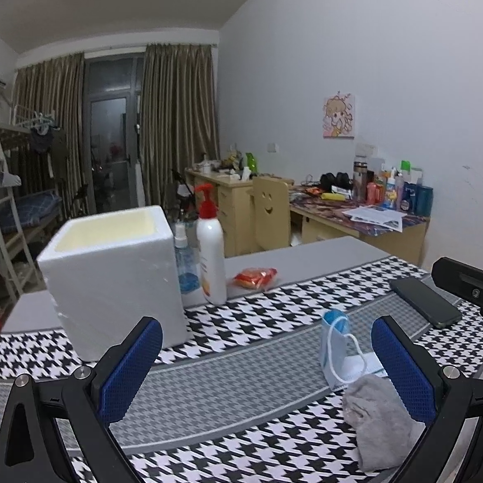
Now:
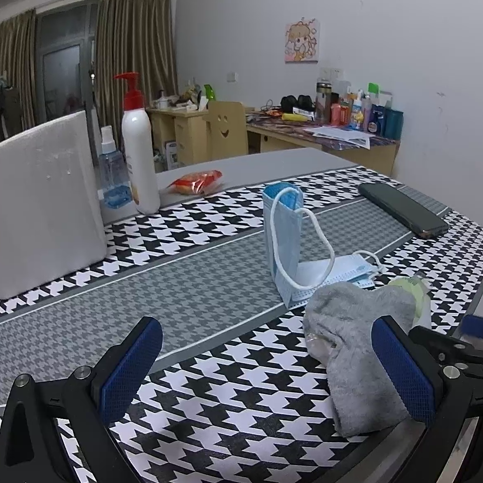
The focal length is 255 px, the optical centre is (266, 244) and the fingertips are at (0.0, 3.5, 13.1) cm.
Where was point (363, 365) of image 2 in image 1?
[379, 428]
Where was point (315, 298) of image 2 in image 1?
[351, 385]
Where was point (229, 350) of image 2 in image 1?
[291, 418]
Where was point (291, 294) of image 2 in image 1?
[335, 381]
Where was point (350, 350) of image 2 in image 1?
[372, 419]
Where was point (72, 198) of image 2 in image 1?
[167, 298]
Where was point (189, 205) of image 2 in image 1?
[251, 299]
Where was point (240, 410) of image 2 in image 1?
[298, 455]
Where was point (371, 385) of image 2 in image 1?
[384, 440]
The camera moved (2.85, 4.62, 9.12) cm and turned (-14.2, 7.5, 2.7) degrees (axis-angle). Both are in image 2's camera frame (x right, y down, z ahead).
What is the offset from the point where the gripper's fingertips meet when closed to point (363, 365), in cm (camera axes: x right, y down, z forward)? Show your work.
Same point in image 1: (379, 428)
Lens distortion: too large to triangulate
Depth by eye: about 13.1 cm
Right of the camera: about 5.8 cm
Down from the camera: about 7.2 cm
From the fingertips = (right, down, depth) - fingertips = (5.8, 7.2, 13.1) - (0.0, 3.5, 13.1) = (5.8, 3.7, 0.0) cm
Between the fingers? no
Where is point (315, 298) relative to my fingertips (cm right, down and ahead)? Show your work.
Same point in image 1: (351, 385)
Lens distortion: too large to triangulate
Depth by eye: about 16.6 cm
Right of the camera = (x - centre x) * depth / focal length = (315 - 266) * 16.6 / 255 = 3.2 cm
Down from the camera = (y - centre y) * depth / focal length = (298 - 244) * 16.6 / 255 = 3.5 cm
From the fingertips = (right, down, depth) - fingertips = (3.2, 3.5, 16.6) - (0.0, 3.5, 13.1) = (3.2, 0.0, 3.5) cm
Between the fingers? no
